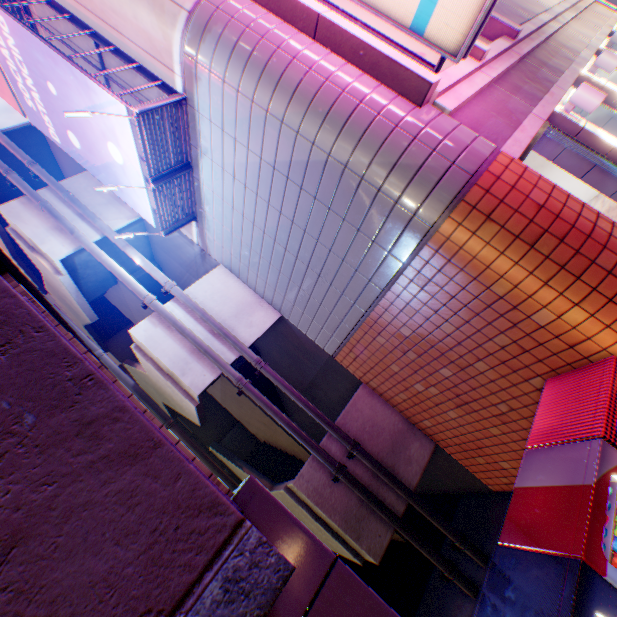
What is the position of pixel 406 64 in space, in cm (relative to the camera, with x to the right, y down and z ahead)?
(121, -300, 393)

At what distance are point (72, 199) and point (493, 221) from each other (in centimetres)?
891

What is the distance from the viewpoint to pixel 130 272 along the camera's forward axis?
34.6 feet

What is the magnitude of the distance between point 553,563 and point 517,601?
1.41 feet

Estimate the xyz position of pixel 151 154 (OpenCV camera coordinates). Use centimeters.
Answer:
(-270, -265, 553)

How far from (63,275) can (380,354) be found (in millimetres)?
7725

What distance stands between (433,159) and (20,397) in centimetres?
427

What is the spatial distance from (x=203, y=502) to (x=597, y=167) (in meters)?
7.55

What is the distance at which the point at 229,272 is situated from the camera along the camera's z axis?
8184 mm

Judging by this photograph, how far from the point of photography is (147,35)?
4.95m

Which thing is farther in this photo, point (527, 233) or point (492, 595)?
point (527, 233)

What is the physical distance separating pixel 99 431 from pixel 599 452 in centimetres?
392

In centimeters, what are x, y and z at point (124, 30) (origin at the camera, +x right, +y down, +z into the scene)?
(-296, -448, 518)

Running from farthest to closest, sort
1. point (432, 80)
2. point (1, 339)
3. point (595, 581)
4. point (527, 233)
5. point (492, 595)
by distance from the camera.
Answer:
point (432, 80) → point (527, 233) → point (492, 595) → point (595, 581) → point (1, 339)

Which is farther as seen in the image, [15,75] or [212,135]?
[15,75]

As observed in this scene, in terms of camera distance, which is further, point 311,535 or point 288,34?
point 288,34

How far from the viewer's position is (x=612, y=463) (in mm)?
2868

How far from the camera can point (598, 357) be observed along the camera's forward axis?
371 cm

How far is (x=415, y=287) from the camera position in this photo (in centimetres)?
475

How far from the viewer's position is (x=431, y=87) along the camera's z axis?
387 centimetres

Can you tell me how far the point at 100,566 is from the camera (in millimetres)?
724

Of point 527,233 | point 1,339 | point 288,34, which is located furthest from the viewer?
point 288,34

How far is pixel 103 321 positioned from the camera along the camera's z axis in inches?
578
